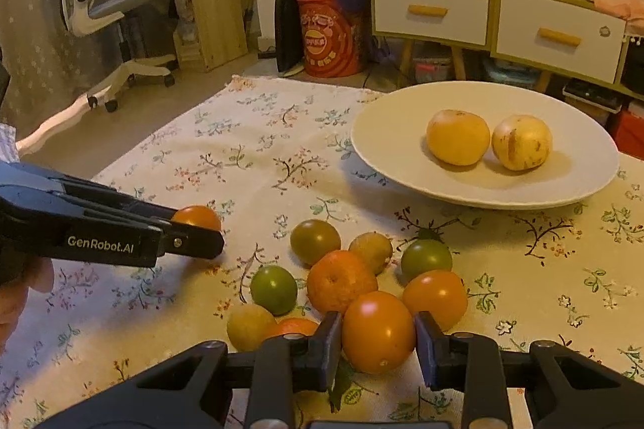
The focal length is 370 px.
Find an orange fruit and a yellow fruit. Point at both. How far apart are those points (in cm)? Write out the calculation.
Orange fruit: pixel (340, 277), depth ≈ 18.6 cm
Yellow fruit: pixel (457, 137), depth ≈ 27.1 cm
Offset across the image ≈ 12.3 cm
Depth offset = 27.1 - 18.6 = 8.5 cm
Total distance = √(offset across the image² + depth offset²) = √(12.3² + 8.5²) = 15.0 cm
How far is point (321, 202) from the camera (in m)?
0.275
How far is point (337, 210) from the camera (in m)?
0.268
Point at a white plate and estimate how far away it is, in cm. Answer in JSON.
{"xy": [387, 134], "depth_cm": 29.4}
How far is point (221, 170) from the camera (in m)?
0.307
